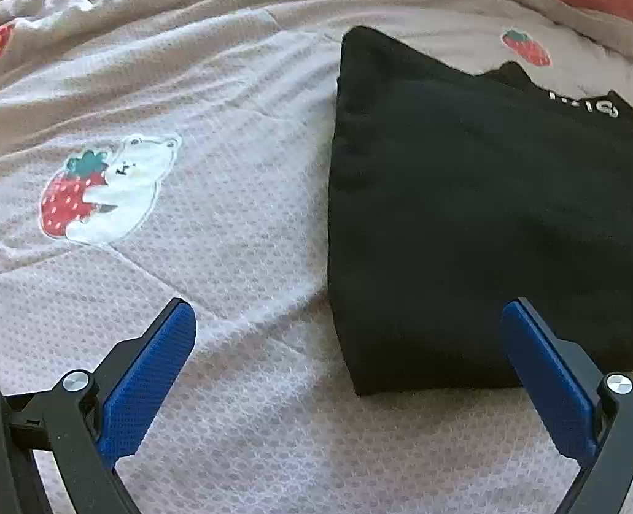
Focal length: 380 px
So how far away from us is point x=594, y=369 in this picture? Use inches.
2.7 inches

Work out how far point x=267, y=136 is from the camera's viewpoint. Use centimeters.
22.0 centimeters

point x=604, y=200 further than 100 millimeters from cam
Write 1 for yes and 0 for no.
1

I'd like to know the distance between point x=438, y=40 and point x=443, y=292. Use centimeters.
27.3 centimeters

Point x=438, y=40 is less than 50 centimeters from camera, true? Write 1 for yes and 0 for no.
1

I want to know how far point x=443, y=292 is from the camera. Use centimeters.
14.8 centimeters

